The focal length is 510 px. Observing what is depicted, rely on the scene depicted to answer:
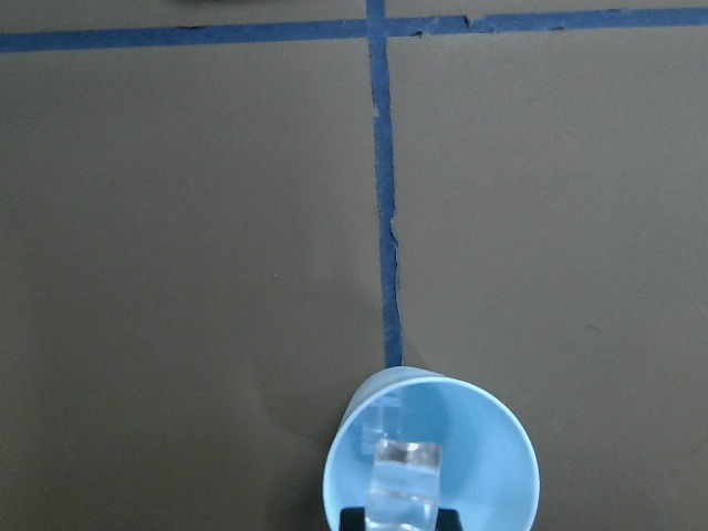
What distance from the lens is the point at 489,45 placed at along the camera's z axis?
269 millimetres

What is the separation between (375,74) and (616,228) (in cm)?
15.0

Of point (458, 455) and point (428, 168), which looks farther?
point (428, 168)

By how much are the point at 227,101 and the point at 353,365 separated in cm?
15.1

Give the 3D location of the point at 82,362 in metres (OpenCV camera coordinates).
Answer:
(-0.138, 0.050, 0.258)

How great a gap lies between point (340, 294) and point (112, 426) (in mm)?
133

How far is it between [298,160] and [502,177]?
0.11 meters

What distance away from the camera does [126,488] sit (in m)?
0.26

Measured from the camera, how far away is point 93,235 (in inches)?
10.21

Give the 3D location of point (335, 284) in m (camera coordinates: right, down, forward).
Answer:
(-0.010, 0.011, 0.264)

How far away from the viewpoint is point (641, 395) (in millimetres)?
268

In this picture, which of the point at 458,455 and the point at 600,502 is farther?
the point at 600,502

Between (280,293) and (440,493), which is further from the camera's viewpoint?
(280,293)

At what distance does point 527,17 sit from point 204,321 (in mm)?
232

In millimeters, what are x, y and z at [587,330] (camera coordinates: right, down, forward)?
(122, 35, 268)

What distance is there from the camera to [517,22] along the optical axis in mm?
270

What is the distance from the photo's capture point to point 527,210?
0.880 feet

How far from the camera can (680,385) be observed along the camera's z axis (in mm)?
269

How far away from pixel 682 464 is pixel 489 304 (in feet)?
0.43

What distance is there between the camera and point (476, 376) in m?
0.27

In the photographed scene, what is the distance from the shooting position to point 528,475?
19.2cm
